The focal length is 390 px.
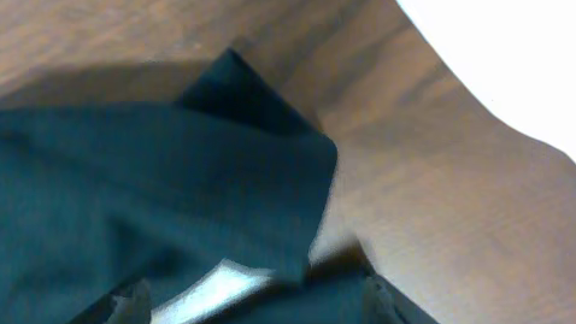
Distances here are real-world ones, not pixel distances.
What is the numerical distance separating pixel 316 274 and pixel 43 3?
0.178 meters

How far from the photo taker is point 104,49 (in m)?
0.173

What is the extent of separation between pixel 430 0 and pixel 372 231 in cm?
9.7

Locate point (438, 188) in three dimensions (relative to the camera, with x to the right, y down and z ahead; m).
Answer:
(0.061, 0.011, 0.166)

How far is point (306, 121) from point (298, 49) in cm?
3.0

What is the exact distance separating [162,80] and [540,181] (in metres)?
0.163

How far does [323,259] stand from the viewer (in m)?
0.173

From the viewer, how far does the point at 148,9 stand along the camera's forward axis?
17.0 cm

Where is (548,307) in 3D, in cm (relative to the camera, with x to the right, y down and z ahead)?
(10.6, 5.9, 16.7)

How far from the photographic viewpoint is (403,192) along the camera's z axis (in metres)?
0.168

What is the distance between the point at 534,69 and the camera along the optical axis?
0.158m

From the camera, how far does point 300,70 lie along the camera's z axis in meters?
0.167

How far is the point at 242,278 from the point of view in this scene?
17.8 centimetres

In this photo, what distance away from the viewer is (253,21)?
0.548 ft

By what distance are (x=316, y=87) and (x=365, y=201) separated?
0.173ft

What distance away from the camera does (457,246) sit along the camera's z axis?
16.8cm

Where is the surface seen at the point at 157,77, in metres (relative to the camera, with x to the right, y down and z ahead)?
(-0.059, -0.038, 0.172)

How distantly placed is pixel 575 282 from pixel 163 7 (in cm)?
20.7
